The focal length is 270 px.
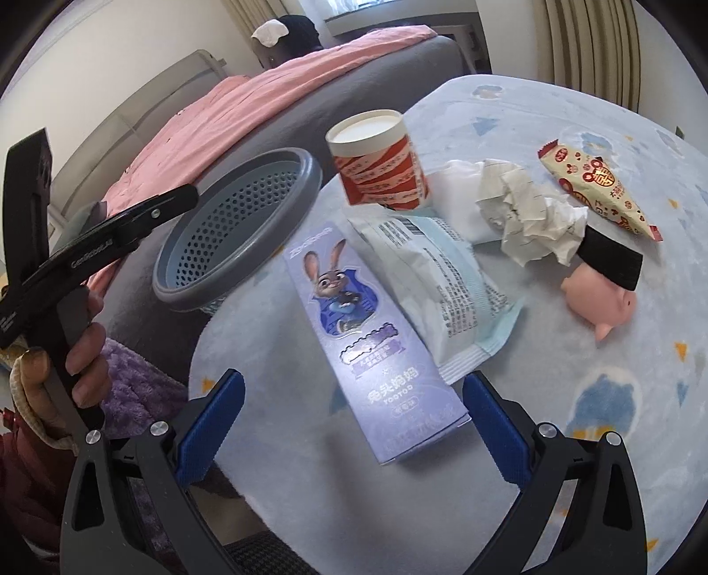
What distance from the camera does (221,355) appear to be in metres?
0.20

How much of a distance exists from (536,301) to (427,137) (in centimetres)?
22.6

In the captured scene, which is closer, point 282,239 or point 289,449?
point 289,449

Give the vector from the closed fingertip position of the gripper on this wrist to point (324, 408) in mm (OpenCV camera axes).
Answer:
(-19, 30, 21)

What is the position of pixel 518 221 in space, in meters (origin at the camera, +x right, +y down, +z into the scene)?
(0.086, -0.039, 0.120)

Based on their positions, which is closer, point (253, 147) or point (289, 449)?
point (289, 449)

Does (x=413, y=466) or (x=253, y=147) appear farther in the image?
(x=253, y=147)

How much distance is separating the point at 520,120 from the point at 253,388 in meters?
0.40

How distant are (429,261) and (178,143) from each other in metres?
0.77

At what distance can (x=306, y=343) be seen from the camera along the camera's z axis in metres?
0.18

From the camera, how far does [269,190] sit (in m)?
0.41

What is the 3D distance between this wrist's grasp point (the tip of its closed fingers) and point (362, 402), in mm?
17

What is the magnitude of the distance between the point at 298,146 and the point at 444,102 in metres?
0.28

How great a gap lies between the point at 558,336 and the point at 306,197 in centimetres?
24.1

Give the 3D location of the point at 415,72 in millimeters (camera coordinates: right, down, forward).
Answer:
(176, -654, 580)

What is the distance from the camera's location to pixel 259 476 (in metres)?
0.14

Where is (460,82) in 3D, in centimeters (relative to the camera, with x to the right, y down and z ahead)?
(19.0, -38.2, 34.6)

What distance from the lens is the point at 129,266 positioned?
35.1 centimetres

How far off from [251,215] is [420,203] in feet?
1.15

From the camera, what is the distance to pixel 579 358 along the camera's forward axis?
11.0 cm

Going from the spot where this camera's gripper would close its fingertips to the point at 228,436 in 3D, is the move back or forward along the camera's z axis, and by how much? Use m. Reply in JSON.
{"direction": "forward", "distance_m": 0.029}

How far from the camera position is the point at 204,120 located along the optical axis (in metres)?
0.48

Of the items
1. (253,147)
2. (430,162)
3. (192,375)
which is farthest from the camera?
(253,147)

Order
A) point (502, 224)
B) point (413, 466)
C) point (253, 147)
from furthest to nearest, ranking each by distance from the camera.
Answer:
1. point (253, 147)
2. point (502, 224)
3. point (413, 466)

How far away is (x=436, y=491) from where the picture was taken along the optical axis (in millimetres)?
106

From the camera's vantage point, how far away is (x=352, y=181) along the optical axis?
6.72 inches

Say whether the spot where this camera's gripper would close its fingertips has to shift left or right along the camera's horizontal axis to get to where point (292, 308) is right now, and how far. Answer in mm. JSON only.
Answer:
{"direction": "left", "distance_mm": 48}
